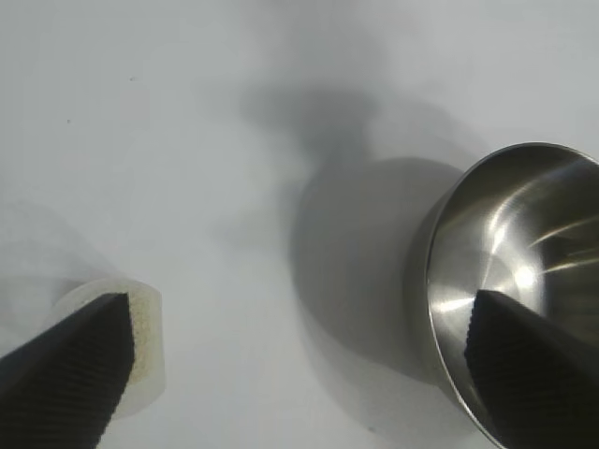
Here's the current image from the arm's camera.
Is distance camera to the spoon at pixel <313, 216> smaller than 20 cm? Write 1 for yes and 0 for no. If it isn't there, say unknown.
unknown
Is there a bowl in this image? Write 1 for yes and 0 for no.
1
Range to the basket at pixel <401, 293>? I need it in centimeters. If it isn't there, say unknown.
unknown
